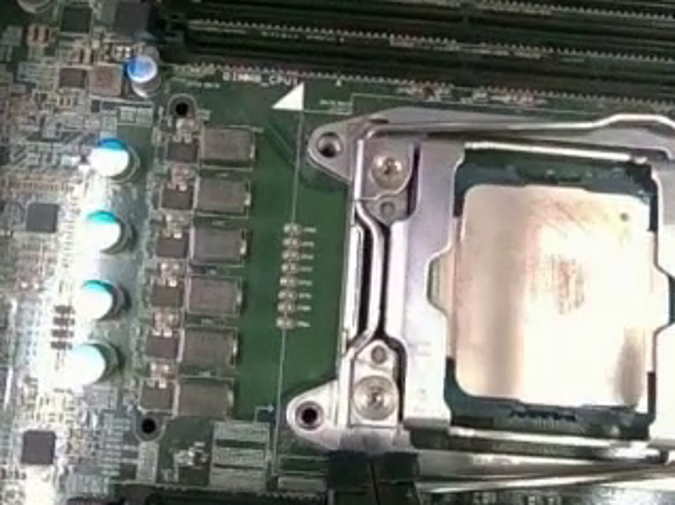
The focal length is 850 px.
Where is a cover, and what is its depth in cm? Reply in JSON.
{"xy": [542, 138], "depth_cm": 18.1}
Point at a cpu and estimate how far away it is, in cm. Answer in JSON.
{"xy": [561, 293], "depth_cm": 16.8}
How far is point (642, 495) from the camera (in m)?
0.168
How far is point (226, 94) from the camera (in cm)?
18.2
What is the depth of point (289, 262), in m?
0.175
